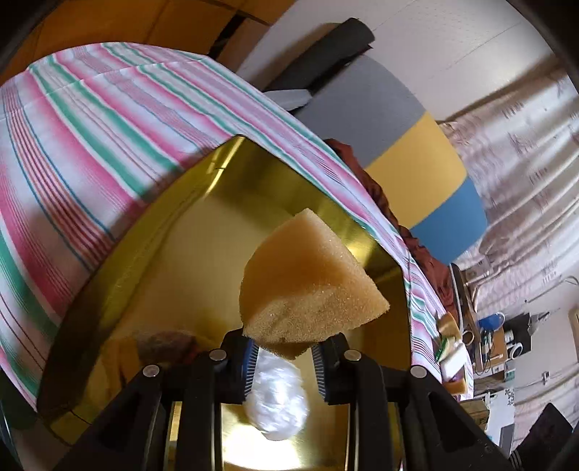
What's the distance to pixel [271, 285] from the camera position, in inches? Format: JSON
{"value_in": 3.0}

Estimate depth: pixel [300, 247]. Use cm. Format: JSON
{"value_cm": 7.7}

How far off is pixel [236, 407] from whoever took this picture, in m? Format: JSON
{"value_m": 0.126}

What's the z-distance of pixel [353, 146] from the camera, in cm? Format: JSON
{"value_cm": 82.1}

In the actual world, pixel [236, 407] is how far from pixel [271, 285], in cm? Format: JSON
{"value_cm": 11.3}

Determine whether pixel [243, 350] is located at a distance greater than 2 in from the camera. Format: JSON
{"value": true}

